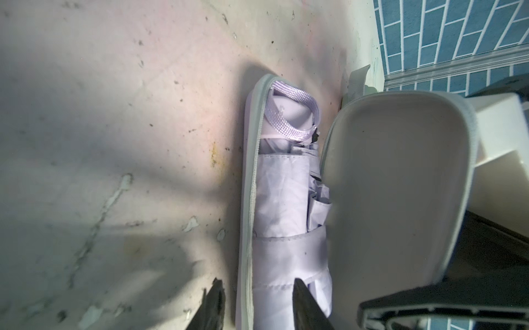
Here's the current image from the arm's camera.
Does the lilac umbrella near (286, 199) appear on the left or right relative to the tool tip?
Looks like right.

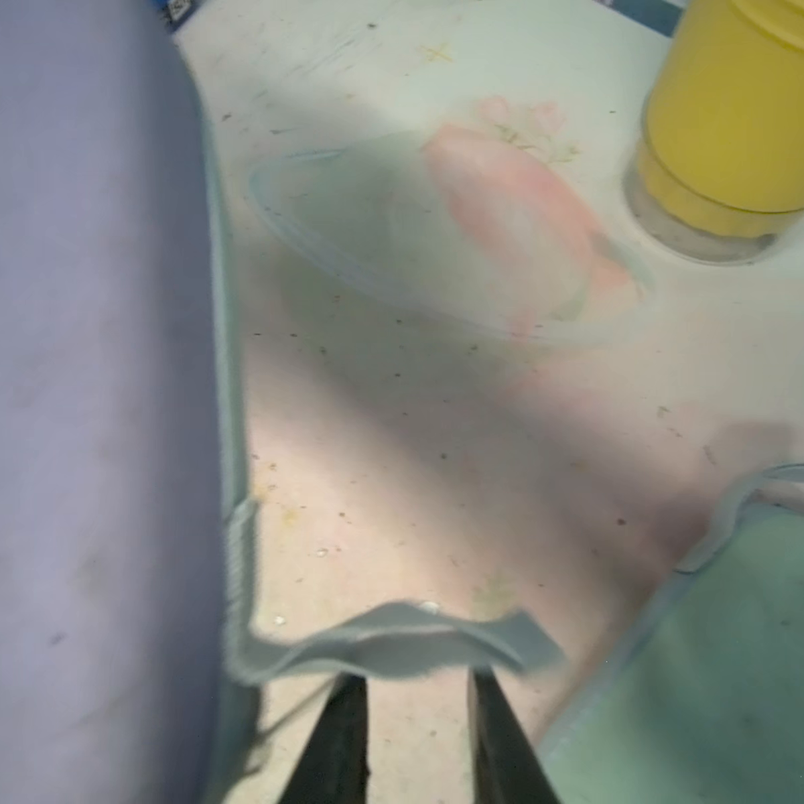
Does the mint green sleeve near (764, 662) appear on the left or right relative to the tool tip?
Looks like right.

